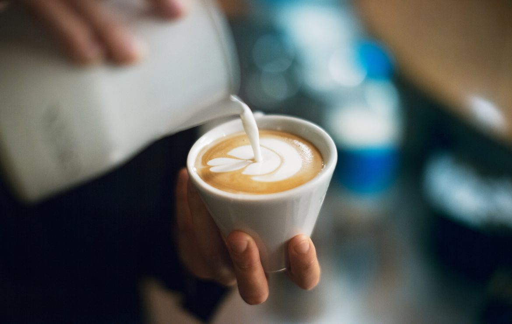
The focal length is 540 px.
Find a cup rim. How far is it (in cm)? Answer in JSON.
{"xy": [262, 196], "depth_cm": 27.5}
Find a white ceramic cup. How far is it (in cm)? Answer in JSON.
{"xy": [268, 207], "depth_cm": 27.6}
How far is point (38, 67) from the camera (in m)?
0.295
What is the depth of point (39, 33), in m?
0.297
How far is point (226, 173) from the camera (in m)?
0.308
